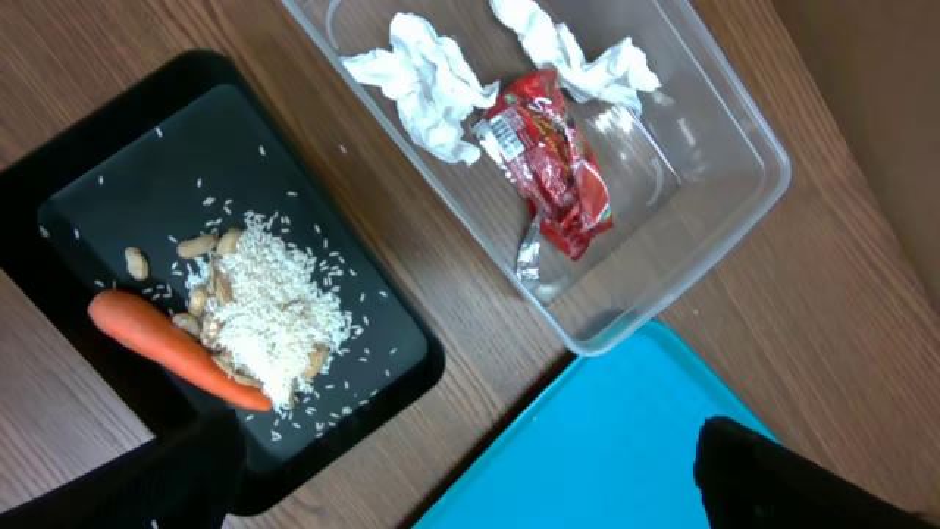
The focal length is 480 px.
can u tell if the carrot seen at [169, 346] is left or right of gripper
Left.
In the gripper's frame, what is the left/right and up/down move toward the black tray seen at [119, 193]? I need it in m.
Left by 0.244 meters, down by 0.026 meters.
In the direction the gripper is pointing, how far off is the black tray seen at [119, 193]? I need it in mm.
243 millimeters.
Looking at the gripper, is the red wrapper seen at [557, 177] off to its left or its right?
Right.
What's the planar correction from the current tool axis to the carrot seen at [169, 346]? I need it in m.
Left by 0.204 meters, down by 0.116 meters.
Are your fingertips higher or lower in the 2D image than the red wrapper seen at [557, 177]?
Lower.
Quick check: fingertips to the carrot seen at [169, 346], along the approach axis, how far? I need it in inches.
7.5 inches.
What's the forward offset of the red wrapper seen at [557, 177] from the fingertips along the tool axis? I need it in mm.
271 millimeters.
